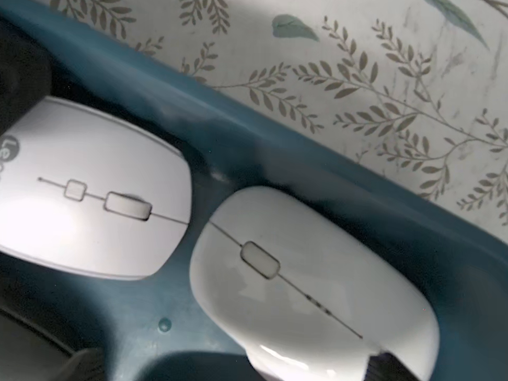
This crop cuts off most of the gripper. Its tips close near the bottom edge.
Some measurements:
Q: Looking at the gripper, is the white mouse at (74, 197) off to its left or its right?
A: left
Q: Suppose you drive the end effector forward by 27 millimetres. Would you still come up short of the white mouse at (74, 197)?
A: yep
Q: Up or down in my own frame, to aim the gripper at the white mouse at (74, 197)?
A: up
